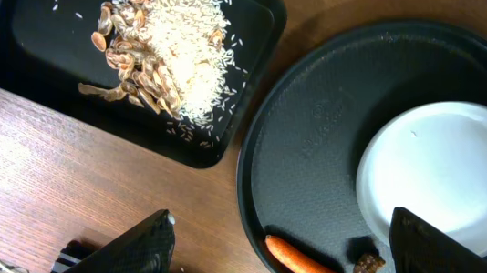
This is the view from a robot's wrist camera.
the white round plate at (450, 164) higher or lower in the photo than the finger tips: higher
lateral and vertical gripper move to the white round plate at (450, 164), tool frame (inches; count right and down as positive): 7.9, 5.2
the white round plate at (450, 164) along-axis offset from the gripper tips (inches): 8.9
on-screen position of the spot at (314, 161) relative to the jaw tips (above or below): above
